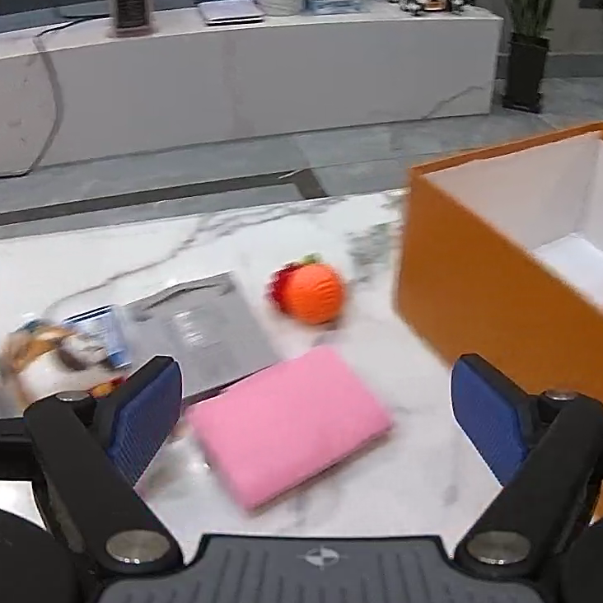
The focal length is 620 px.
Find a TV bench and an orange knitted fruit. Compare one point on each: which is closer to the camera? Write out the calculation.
TV bench: at (120, 84), depth ≈ 140.6 cm
Orange knitted fruit: at (314, 294), depth ≈ 41.8 cm
Depths: 41.8 < 140.6
Answer: orange knitted fruit
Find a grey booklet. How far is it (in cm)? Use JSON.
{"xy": [203, 331], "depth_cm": 38.9}
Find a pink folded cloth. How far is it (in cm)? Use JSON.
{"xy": [289, 426], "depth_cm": 33.2}
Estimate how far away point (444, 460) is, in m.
0.339
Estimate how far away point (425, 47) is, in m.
1.614
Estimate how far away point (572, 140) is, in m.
0.462
